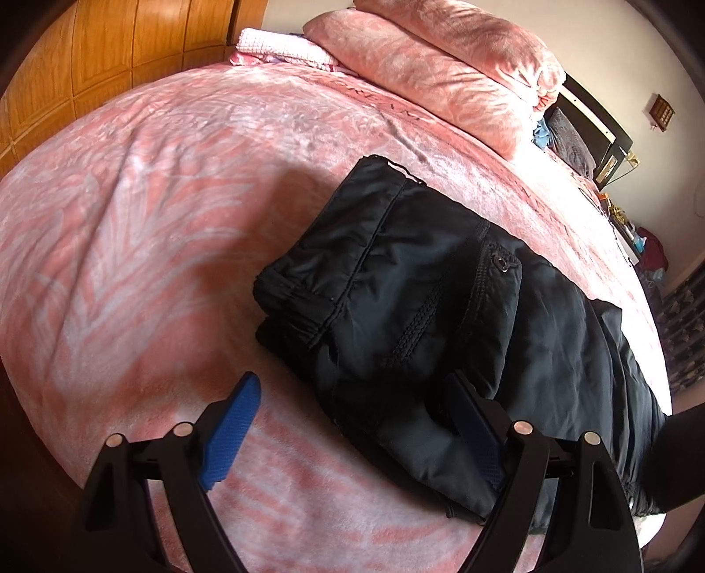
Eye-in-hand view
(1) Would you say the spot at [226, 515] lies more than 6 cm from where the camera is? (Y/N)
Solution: Y.
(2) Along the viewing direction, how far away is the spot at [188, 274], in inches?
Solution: Approx. 5.3 in.
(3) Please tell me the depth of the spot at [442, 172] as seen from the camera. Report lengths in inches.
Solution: Approx. 11.9 in.
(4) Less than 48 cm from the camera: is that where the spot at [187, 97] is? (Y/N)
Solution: Y.
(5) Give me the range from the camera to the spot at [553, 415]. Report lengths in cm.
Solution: Approx. 11.4 cm.
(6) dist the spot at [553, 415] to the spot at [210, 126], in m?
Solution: Approx. 0.387 m.
